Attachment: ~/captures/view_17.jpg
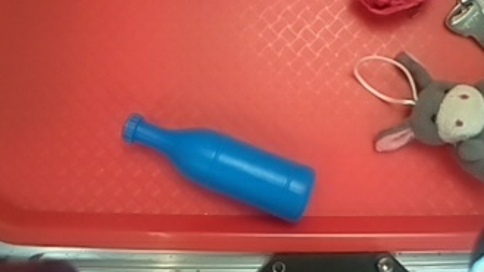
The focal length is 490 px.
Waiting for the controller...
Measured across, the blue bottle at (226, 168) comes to 3.2 cm.
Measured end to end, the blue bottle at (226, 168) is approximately 11.2 cm.
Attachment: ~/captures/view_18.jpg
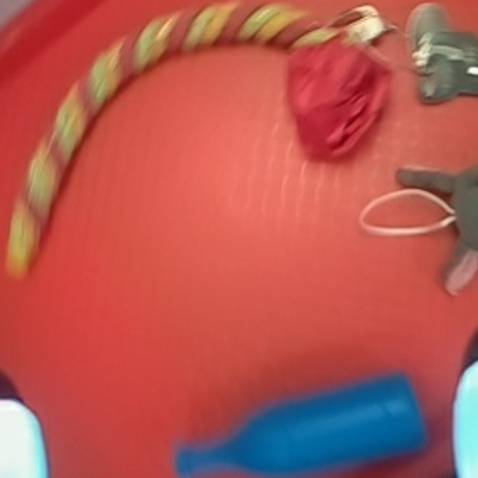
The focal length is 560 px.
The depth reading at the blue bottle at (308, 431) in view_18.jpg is 23.1 cm.
